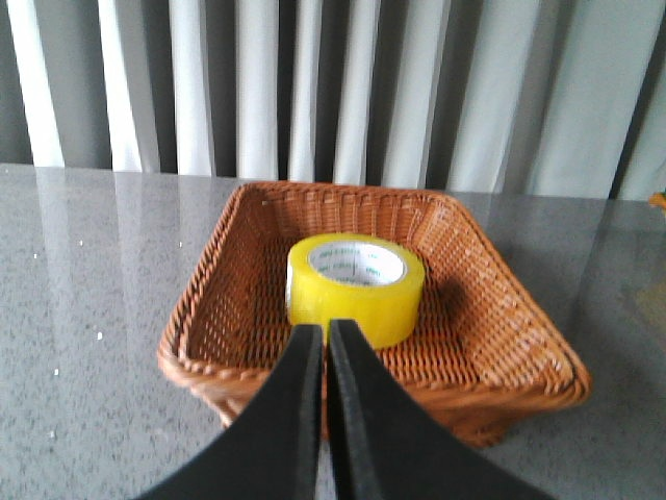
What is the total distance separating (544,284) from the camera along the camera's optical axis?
0.53m

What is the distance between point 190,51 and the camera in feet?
2.31

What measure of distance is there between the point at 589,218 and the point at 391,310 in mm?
481

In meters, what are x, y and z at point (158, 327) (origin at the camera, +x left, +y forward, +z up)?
(0.140, 0.411, -0.081)

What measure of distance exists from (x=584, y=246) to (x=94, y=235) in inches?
22.58

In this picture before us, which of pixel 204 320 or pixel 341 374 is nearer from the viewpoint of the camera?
pixel 341 374

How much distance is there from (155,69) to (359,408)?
74.4 centimetres

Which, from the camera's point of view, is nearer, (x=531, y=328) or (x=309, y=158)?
(x=531, y=328)

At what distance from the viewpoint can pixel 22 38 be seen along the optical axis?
2.199ft

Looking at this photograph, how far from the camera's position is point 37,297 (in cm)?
43.8

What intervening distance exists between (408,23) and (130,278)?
1.595 feet

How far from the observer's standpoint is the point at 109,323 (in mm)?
411

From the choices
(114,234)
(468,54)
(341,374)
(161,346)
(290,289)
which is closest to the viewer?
(341,374)

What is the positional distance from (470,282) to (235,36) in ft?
1.65

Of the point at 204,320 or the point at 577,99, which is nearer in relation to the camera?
the point at 204,320

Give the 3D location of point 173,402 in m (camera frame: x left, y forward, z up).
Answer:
(0.106, 0.339, -0.116)

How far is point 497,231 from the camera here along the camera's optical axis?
0.66m

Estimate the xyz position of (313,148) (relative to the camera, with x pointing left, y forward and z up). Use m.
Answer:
(0.030, 0.778, 0.120)

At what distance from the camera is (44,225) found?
570 millimetres

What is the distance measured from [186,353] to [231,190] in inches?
18.16

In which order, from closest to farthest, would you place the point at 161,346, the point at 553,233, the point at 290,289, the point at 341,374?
the point at 341,374 → the point at 161,346 → the point at 290,289 → the point at 553,233

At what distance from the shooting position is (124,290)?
1.503 ft

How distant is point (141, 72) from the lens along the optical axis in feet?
2.33
